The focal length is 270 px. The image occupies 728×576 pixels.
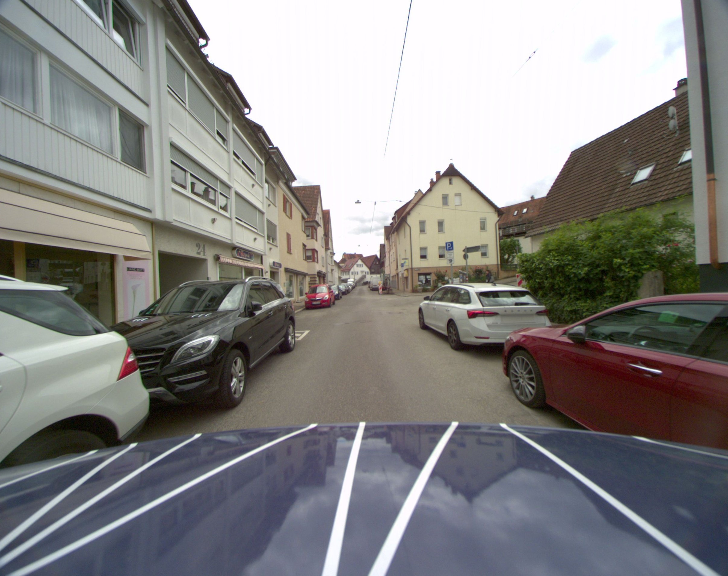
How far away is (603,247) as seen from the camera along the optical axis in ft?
20.9

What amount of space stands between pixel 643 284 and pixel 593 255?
1463 mm

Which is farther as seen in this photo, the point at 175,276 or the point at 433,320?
the point at 175,276

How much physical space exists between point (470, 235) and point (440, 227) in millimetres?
3425

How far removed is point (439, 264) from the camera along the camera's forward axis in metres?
31.1

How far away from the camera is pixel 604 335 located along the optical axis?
2.43 m

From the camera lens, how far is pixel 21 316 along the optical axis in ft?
5.84

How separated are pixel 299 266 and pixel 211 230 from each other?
50.3 feet

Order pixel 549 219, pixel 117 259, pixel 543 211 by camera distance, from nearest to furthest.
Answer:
pixel 117 259 < pixel 549 219 < pixel 543 211

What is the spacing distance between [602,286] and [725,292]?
2.72 meters

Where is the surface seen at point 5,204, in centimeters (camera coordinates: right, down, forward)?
(-529, -123, 402)

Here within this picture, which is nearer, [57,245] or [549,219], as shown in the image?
[57,245]

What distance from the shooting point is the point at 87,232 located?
16.3ft

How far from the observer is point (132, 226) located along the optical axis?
678cm

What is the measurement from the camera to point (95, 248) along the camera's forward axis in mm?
5019

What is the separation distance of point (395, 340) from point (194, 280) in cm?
771

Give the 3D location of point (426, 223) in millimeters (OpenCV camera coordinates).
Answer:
(7087, -7306, 31159)

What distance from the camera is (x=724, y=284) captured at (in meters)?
4.15

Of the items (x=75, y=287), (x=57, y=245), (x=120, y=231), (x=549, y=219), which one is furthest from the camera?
(x=549, y=219)

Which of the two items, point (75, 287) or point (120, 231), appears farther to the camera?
point (75, 287)

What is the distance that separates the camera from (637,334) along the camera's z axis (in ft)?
7.01

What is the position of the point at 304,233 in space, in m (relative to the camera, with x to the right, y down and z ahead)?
(-6.10, -5.63, 28.11)

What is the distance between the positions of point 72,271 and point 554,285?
42.8ft
